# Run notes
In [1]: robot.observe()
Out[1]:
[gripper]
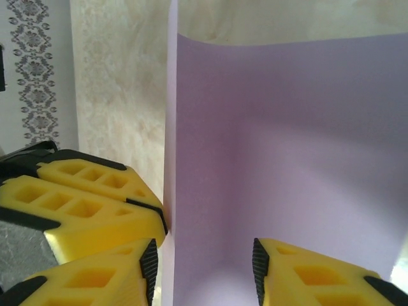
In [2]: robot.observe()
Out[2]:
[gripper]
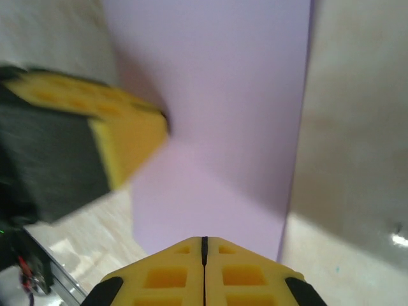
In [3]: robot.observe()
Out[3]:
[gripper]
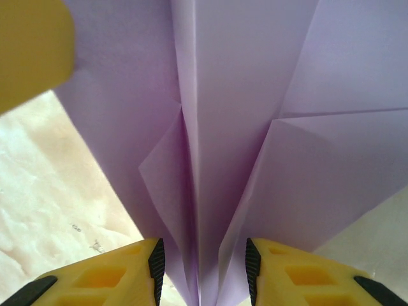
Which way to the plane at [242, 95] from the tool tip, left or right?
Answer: Right.
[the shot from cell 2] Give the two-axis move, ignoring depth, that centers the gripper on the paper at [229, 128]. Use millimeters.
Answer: 11 mm right, 35 mm up.
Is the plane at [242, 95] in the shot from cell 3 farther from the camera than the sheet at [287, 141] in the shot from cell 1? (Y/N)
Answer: N.
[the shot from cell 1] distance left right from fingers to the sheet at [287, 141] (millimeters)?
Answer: 43 mm right.
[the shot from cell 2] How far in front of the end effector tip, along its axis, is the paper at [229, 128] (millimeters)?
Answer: 36 mm.
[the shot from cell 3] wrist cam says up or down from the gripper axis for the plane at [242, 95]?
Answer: Up.
